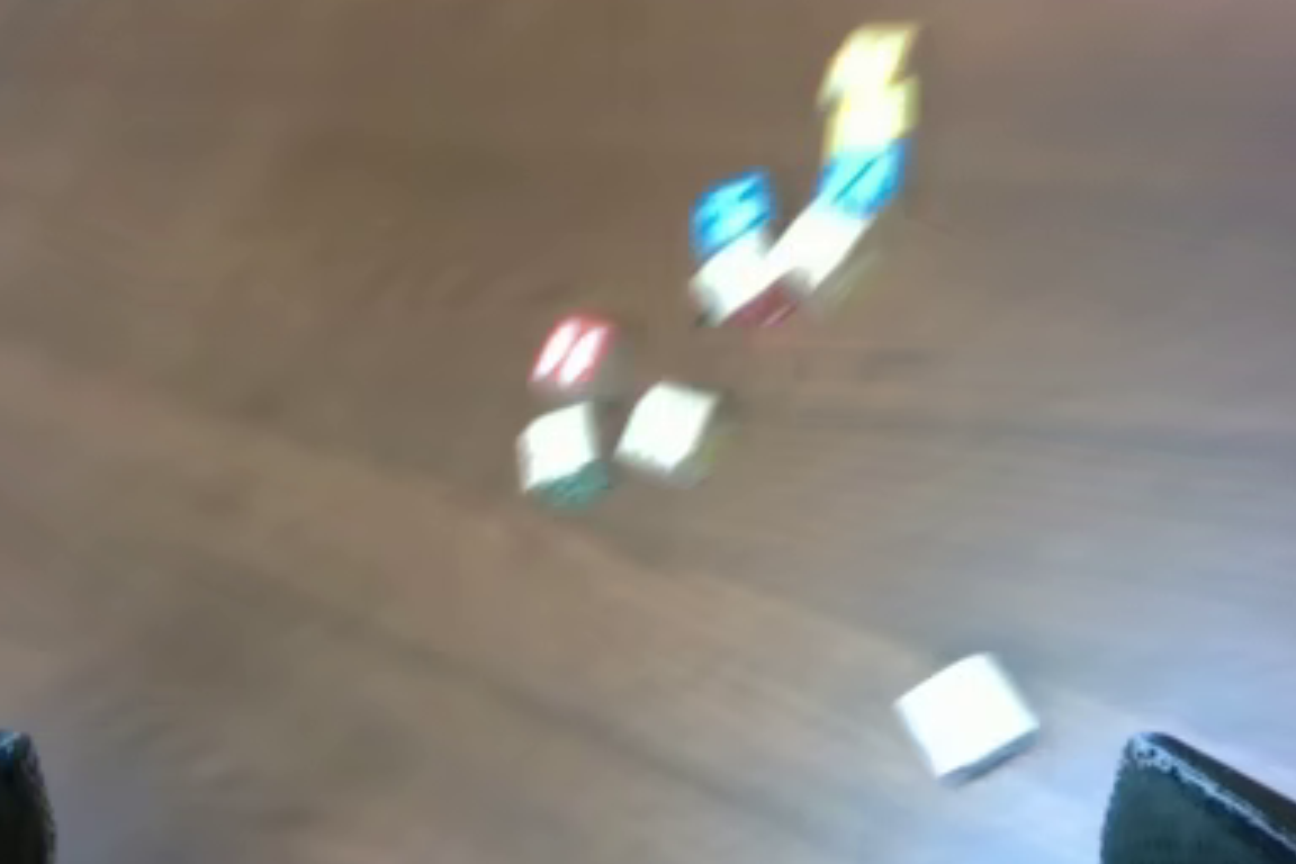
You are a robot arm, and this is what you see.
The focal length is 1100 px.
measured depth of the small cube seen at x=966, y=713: 37.8 cm
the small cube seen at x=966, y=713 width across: 3.8 cm
